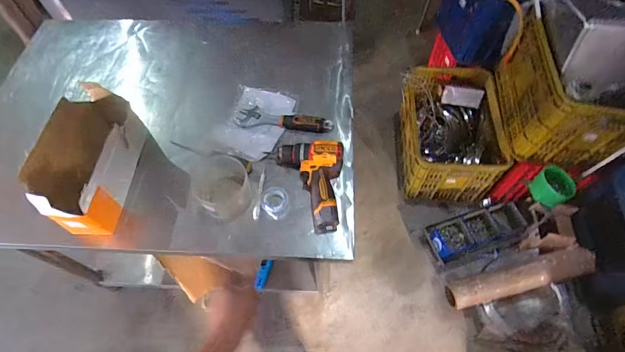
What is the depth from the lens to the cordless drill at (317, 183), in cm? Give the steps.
Edge pixels: (316, 140), (316, 233)
True size across the view ≈ 20.9 cm
Size in the image = 233 - 140 = 93 px
Focal length ≈ 360 px
Distance from the camera = focal length * true size / size in the image = 360 * 20.9 / 93 = 80.9 cm
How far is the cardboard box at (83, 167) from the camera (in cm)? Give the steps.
Edge pixels: (124, 99), (54, 222)
True size across the view ≈ 31.6 cm
Size in the image = sqrt((124 - 54)^2 + (222 - 99)^2) = 142 px
Distance from the camera = focal length * true size / size in the image = 360 * 31.6 / 142 = 80.1 cm
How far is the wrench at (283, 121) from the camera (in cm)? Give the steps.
Edge pixels: (233, 116), (332, 122)
True size across the view ≈ 25.1 cm
Size in the image = sqrt((332 - 233)^2 + (122 - 116)^2) = 99 px
Distance from the camera = focal length * true size / size in the image = 360 * 25.1 / 99 = 91.3 cm
